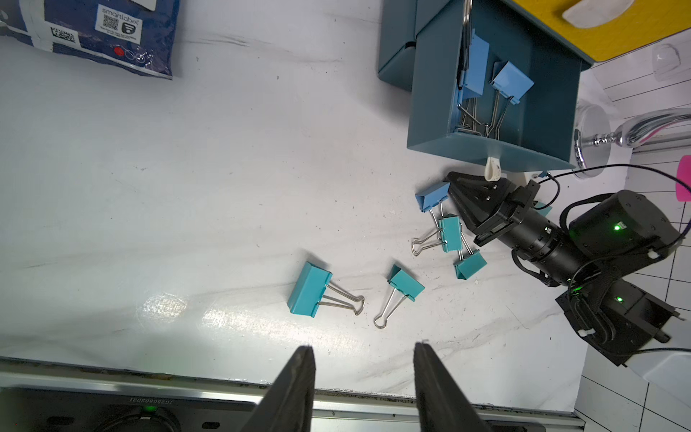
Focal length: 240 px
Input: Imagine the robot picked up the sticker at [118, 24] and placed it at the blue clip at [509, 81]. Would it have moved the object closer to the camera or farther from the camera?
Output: farther
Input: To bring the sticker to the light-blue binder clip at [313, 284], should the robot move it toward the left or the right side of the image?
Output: right
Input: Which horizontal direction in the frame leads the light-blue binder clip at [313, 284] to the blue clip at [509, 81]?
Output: right
